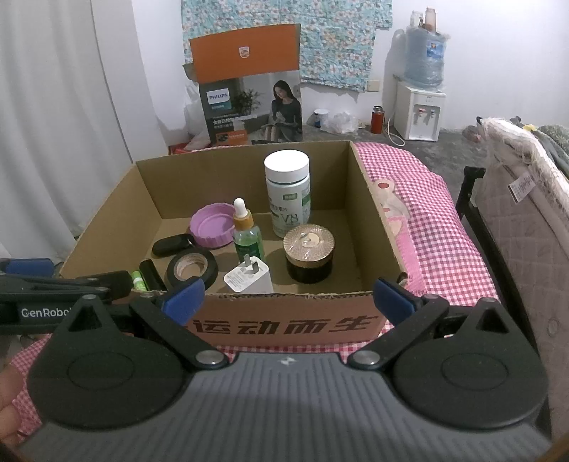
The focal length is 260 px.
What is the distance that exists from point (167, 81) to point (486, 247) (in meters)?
1.73

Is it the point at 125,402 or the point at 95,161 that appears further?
the point at 95,161

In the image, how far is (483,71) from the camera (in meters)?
1.32

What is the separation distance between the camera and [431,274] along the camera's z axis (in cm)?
29.6

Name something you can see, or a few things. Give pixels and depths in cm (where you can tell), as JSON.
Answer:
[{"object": "open cardboard box", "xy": [284, 325], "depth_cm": 20.4}, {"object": "white plug", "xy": [248, 279], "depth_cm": 25.2}, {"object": "green dropper bottle", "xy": [245, 236], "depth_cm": 28.3}, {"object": "purple lid", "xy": [210, 229]}, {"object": "white pill bottle", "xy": [288, 192], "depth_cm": 30.3}, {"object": "gold-lidded dark jar", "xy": [308, 254], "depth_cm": 27.9}]

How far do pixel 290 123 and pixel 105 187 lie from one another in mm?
1072

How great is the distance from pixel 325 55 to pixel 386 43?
0.42m

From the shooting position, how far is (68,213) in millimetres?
978

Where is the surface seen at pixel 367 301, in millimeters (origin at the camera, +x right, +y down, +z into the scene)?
(56, 56, 177)

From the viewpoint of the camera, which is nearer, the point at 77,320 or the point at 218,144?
the point at 77,320

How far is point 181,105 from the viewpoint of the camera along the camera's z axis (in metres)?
1.52

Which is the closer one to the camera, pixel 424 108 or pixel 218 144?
pixel 218 144

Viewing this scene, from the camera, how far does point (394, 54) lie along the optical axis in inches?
55.60

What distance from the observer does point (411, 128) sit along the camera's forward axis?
1.53 metres

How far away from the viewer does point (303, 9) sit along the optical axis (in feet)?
4.20

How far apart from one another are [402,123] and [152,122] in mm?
1552

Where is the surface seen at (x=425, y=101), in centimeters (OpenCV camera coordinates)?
(86.4, -75.5, 138.7)

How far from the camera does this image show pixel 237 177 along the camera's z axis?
1.192 feet
